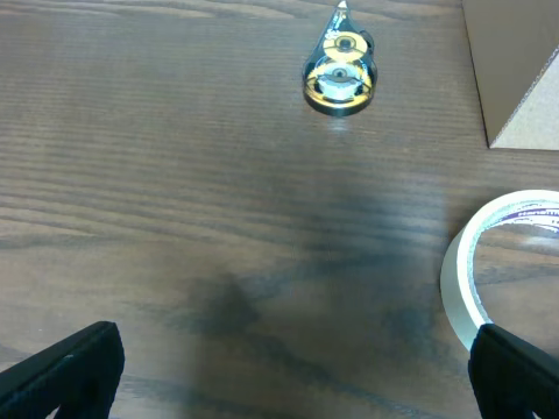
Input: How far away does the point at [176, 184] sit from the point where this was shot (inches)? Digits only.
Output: 8.7
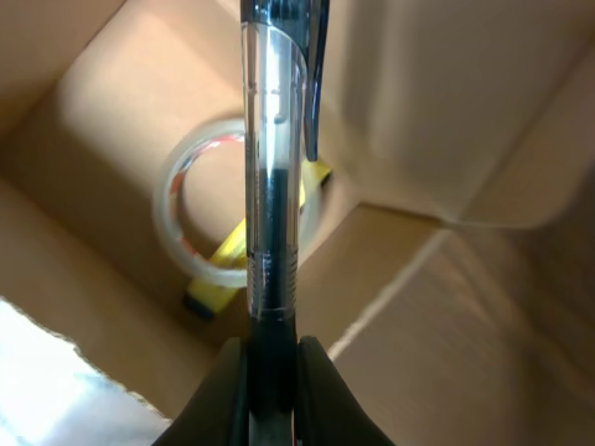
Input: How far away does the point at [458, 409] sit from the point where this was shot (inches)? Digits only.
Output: 11.5
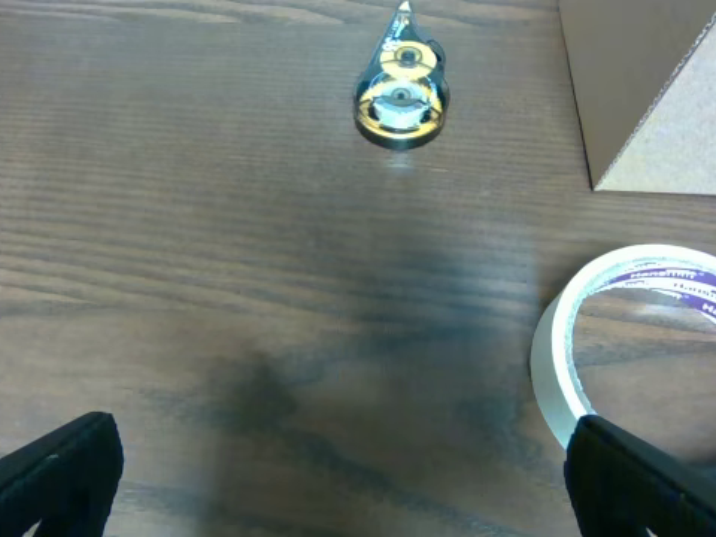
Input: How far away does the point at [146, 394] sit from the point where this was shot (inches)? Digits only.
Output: 7.3
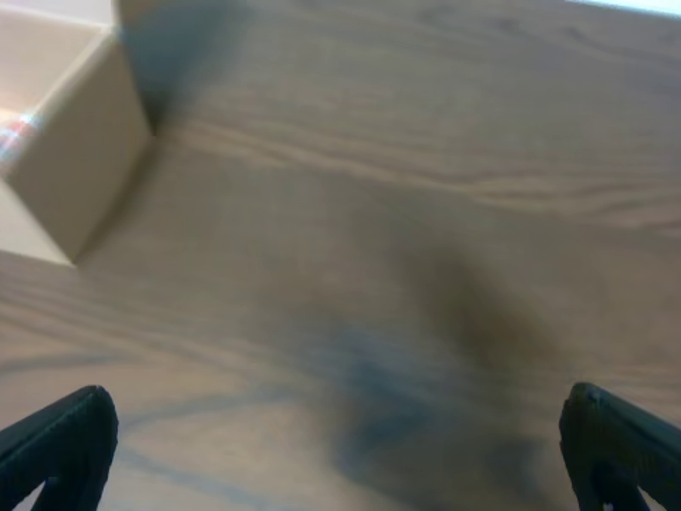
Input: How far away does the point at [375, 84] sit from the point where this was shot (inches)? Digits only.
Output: 17.5
